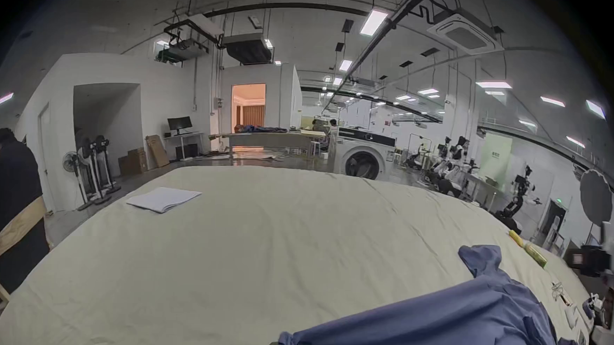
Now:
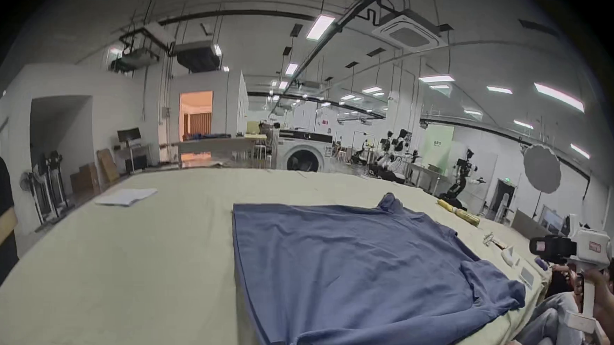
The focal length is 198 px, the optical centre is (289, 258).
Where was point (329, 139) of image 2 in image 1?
[391, 142]
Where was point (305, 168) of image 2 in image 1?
[363, 171]
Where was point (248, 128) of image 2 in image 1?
[302, 123]
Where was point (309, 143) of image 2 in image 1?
[370, 145]
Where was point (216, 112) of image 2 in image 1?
[269, 105]
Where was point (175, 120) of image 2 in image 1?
[227, 110]
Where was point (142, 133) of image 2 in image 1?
[193, 122]
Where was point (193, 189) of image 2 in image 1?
[245, 197]
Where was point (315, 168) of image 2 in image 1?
[375, 172]
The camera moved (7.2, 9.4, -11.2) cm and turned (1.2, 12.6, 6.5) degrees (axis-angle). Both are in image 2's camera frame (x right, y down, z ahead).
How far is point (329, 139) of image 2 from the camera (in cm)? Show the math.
Match in image 1: (391, 142)
Lens distortion: too large to triangulate
Estimated depth ≈ 184.5 cm
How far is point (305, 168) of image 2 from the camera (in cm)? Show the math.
Match in image 1: (363, 171)
Lens distortion: too large to triangulate
Estimated depth ≈ 204.1 cm
